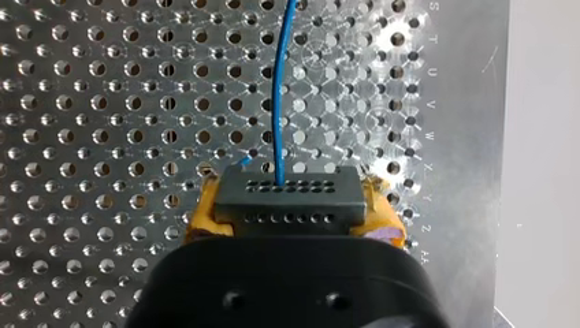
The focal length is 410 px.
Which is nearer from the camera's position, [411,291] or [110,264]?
[411,291]

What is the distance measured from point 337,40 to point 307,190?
0.164 metres

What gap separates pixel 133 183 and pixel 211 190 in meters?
0.146

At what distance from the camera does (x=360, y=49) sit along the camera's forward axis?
25.9 centimetres

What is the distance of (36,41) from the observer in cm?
24.1

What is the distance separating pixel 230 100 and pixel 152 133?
0.170 feet

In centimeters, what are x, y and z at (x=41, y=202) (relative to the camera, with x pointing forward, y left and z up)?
(25.0, 15.0, -2.1)

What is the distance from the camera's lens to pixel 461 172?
27.2cm

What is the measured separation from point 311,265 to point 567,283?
0.307 metres

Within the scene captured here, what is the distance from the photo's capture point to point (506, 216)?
0.942 ft

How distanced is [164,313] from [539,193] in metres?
0.289

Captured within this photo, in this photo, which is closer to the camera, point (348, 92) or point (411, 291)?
point (411, 291)

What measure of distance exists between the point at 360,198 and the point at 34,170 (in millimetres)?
219

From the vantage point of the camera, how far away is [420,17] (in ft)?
0.853

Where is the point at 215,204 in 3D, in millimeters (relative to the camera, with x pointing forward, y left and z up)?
(116, 21, -10)

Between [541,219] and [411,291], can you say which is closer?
[411,291]

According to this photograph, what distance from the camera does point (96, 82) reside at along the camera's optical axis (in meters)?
0.246

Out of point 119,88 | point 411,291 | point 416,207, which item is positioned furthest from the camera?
point 416,207

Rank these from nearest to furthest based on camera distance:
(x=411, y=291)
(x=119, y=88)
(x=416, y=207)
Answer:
(x=411, y=291) < (x=119, y=88) < (x=416, y=207)

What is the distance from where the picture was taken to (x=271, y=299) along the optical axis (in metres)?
0.073

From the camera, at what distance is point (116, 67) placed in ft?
0.808

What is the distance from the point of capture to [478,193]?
27.4cm

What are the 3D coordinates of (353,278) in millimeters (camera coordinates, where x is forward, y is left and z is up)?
(77, -12, -21)
